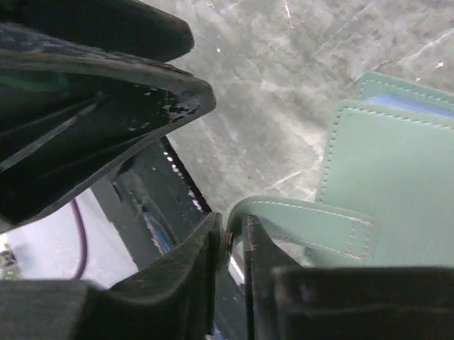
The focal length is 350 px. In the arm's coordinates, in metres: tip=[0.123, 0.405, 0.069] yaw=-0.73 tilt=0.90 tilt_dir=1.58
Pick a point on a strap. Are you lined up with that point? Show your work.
Strap: pixel (319, 227)
Where the gripper would land, going straight down: (304, 191)
Error right in the picture ≈ 0.032 m
Error up in the picture ≈ 0.002 m
Picture right, in the arm's axes = (cos(yaw), sin(yaw)) = (cos(-0.73), sin(-0.73)) = (0.745, -0.667)
Picture up, in the arm's axes = (-sin(yaw), cos(yaw)) = (0.667, 0.745)
Move = error right · picture right + error up · picture up = 0.032 · (0.745, -0.667) + 0.002 · (0.667, 0.745) = (0.025, -0.020) m
Goal = tip + move = (0.123, 0.405) + (0.025, -0.020) = (0.148, 0.385) m
Distance to move = √(0.025² + (-0.020)²) = 0.032 m
Lined up (within 0.02 m)? 0.032 ≥ 0.02, so no
